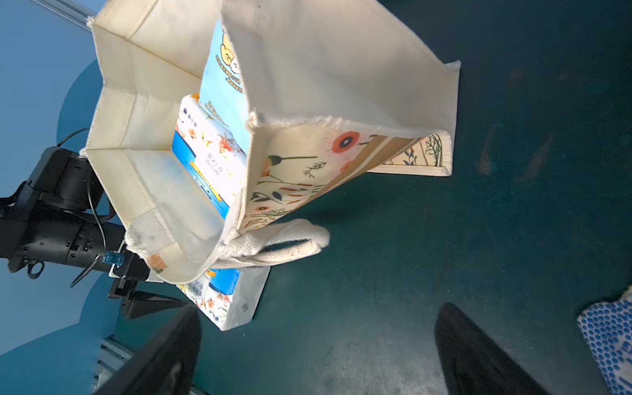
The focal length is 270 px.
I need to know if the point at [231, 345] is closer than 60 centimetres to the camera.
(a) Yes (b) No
a
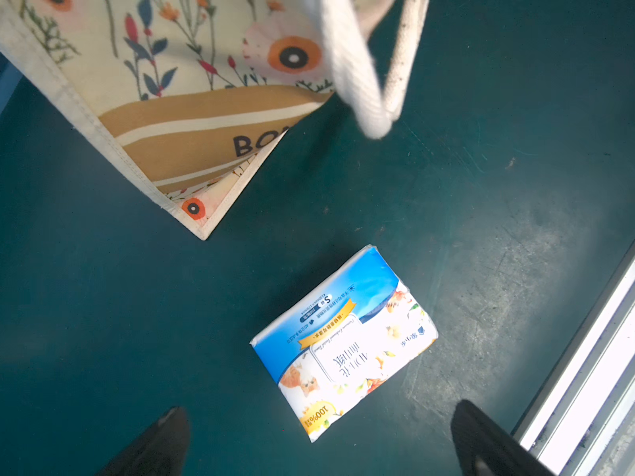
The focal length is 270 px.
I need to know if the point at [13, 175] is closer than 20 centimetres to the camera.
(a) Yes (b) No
b
